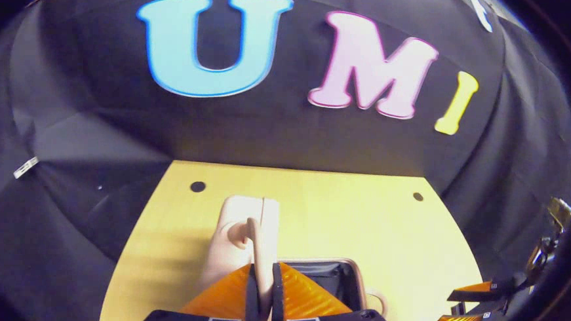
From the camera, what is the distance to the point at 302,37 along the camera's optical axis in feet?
1.35

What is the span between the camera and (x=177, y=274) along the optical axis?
38.4 centimetres

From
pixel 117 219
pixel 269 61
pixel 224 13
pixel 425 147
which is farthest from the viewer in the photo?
pixel 425 147

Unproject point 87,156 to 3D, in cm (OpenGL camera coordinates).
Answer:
(-63.8, 2.4, -45.4)

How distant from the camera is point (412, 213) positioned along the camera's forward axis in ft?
2.23

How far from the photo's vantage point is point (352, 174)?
836 millimetres

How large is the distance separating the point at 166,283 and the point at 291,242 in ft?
1.15

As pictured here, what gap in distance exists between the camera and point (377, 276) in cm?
45.2

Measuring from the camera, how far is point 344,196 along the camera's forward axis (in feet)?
2.37

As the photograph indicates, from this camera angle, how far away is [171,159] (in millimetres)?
706

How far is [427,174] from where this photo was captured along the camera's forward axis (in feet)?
2.68

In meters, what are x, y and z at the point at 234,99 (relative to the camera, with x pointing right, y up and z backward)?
(-0.130, 0.183, -0.515)

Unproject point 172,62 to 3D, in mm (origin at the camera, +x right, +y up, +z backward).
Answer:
(-256, 267, -390)

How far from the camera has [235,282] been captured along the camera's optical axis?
107mm

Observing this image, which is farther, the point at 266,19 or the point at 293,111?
the point at 293,111

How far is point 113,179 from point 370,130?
911 millimetres

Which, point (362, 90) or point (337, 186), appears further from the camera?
point (337, 186)

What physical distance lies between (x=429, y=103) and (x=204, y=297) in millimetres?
773

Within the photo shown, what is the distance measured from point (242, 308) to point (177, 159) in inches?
29.52

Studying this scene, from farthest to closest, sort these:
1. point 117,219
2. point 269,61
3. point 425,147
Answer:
point 425,147 → point 117,219 → point 269,61

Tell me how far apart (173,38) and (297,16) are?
11.20 inches

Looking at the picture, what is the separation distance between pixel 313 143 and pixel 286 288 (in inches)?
23.11
